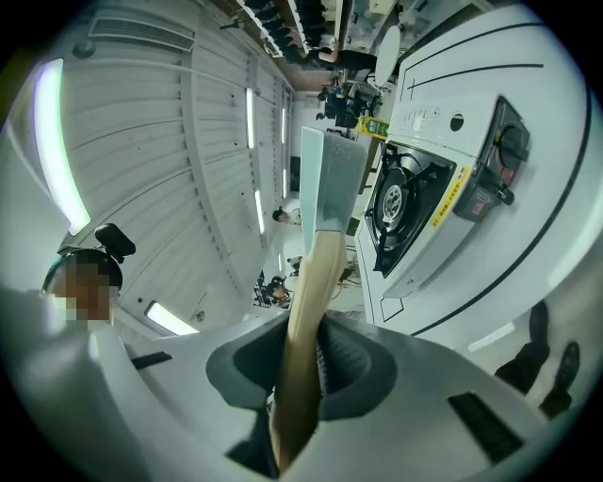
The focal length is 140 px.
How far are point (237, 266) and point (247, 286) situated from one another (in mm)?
908

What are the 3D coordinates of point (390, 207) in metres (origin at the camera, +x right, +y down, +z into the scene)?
(0.181, -0.075, 0.266)

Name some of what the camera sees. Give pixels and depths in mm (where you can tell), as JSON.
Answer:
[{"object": "knob", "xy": [511, 147]}, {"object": "bare burner", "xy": [400, 212], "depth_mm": 223}]

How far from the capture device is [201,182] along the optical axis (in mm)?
1903

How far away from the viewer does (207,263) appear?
2539 mm

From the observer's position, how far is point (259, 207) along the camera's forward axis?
3667 mm

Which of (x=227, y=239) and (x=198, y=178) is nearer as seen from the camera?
(x=198, y=178)

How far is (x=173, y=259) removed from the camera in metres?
1.704

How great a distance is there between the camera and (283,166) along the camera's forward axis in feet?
16.608

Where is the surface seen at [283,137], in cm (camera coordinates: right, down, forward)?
(-77.0, -385.3, 446.6)

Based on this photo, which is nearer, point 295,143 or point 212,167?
point 212,167

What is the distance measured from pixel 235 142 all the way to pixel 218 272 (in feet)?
9.933

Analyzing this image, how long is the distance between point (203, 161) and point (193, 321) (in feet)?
8.980

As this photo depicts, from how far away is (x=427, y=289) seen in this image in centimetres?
22.3

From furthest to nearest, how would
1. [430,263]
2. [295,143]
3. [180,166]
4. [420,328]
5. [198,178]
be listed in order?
1. [295,143]
2. [198,178]
3. [180,166]
4. [420,328]
5. [430,263]

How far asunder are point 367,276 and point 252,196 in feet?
14.441

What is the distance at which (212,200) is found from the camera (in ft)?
7.175

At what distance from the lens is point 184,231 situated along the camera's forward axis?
1871mm
